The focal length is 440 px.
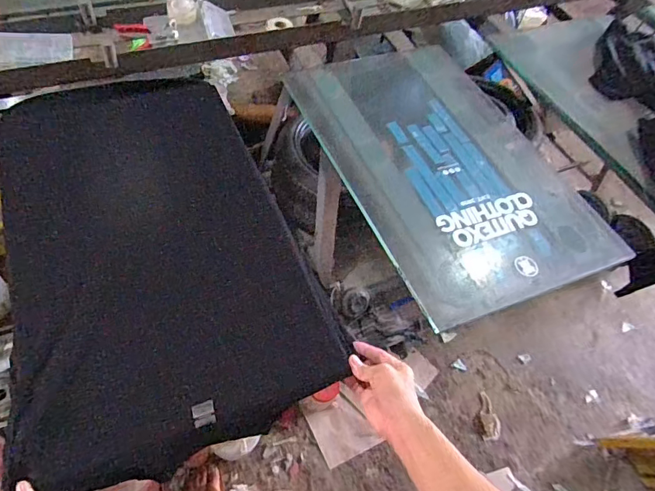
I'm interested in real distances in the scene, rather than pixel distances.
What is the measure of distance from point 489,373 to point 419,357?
10.28 inches

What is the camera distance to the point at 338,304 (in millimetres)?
1507

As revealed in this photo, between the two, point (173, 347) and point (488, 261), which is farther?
point (488, 261)

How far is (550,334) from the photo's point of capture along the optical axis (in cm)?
177.3

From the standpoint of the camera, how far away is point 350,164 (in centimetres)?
86.0

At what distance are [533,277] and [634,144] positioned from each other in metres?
0.43

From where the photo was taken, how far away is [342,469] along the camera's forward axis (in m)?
1.39

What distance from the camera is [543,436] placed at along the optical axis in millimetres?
1589

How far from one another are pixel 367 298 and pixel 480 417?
548 mm

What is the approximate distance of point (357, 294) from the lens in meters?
1.53

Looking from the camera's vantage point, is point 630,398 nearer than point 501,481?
No

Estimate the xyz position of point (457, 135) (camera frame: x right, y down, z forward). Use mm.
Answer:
(252, -221, 921)

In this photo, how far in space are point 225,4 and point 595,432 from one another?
1.78 metres

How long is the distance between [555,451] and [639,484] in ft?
0.85

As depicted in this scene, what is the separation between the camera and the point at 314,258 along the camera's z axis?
156.7 cm

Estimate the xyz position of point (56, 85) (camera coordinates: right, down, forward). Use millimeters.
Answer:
(-539, -318, 805)

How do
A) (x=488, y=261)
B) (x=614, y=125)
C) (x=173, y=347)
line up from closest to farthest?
(x=173, y=347) → (x=488, y=261) → (x=614, y=125)

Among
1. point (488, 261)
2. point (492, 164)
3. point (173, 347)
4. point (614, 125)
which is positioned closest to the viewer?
point (173, 347)

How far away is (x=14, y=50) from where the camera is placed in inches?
31.28

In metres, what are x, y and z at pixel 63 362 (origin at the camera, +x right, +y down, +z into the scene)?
(-0.357, 0.158, 0.550)

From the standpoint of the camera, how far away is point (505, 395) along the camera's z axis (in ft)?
5.36

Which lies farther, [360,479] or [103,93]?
[360,479]
